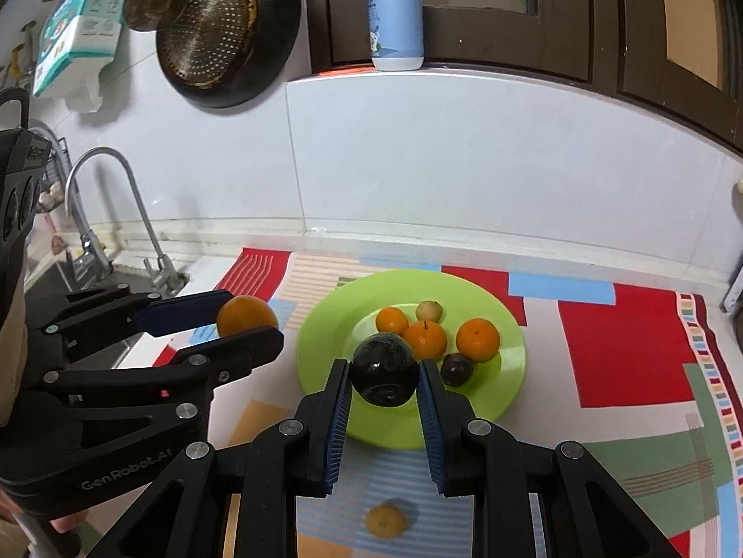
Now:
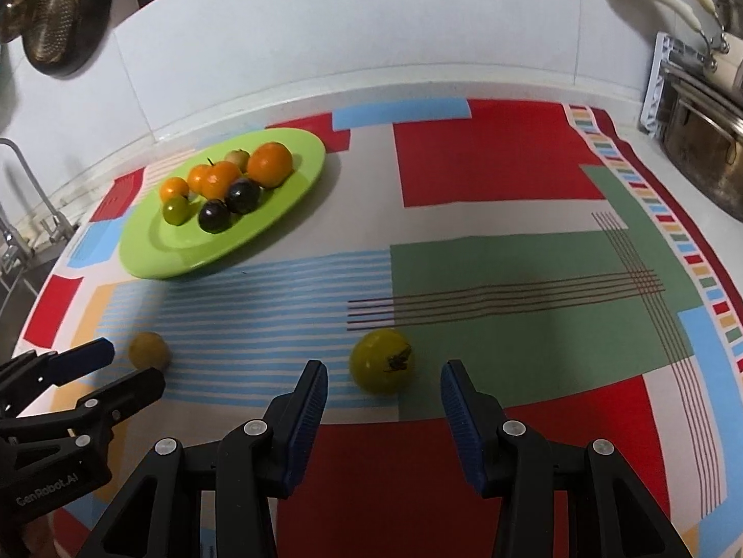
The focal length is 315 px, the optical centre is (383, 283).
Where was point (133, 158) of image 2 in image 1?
[273, 236]
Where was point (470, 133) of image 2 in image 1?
[614, 323]
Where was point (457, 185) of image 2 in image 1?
[611, 388]
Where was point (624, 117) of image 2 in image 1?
[712, 298]
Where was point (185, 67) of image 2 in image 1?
[368, 171]
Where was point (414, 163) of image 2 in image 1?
[580, 357]
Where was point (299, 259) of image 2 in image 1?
hidden
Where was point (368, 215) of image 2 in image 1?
[556, 411]
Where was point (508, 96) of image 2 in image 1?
[640, 283]
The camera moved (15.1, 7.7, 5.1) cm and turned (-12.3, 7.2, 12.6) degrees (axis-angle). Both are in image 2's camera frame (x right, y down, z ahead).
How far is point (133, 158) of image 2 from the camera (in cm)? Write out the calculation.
In image 1: (273, 236)
Lens distortion: too large to triangulate
Depth by eye: about 33.6 cm
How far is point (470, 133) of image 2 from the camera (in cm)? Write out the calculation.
In image 1: (614, 323)
Lens distortion: too large to triangulate
Depth by eye: about 28.4 cm
